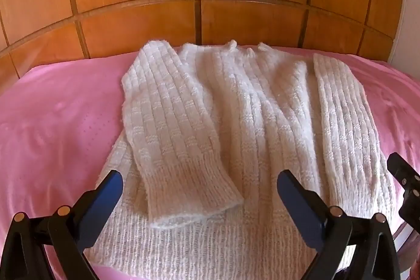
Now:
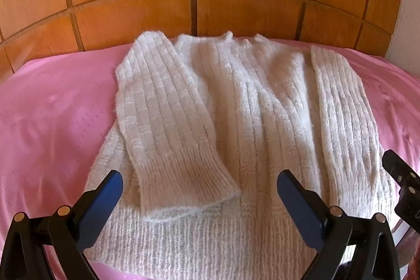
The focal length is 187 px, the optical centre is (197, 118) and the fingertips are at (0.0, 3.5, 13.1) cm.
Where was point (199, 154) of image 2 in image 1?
[204, 164]
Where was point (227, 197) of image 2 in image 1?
[231, 205]
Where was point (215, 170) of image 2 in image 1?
[219, 180]
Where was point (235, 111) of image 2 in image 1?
[239, 122]
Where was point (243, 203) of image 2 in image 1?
[245, 211]
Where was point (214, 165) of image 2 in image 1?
[218, 175]
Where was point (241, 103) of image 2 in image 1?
[244, 114]
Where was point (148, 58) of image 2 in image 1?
[154, 68]
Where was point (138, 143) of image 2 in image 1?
[145, 153]
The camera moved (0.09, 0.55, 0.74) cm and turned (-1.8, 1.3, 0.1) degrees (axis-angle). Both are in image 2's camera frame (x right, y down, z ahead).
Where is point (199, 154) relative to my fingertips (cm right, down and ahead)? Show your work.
In image 1: (204, 164)
Lens distortion: small
Corrected for the turn = (204, 164) rotated by (1.8, -1.3, -0.1) degrees = (200, 158)
Shift in y = 158 - 154 = 4 px, too small to triangulate
Depth ≈ 16.8 cm
Right of the camera = (x - centre x) * depth / focal length = (199 - 197) * 16.8 / 187 = 0.2 cm
Down from the camera = (y - centre y) * depth / focal length = (154 - 118) * 16.8 / 187 = 3.2 cm
Offset = (right, down, depth) - fingertips = (0.2, 3.2, 16.8) - (0.0, 3.5, 13.1) = (0.2, -0.3, 3.7) cm
Between the fingers? no
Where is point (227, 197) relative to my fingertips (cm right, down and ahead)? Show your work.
In image 1: (231, 205)
Lens distortion: too large to triangulate
Depth ≈ 13.8 cm
Right of the camera ≈ 2.4 cm
Down from the camera ≈ 6.3 cm
Offset = (right, down, depth) - fingertips = (2.4, 6.3, 13.8) - (0.0, 3.5, 13.1) = (2.4, 2.8, 0.7) cm
Between the fingers? no
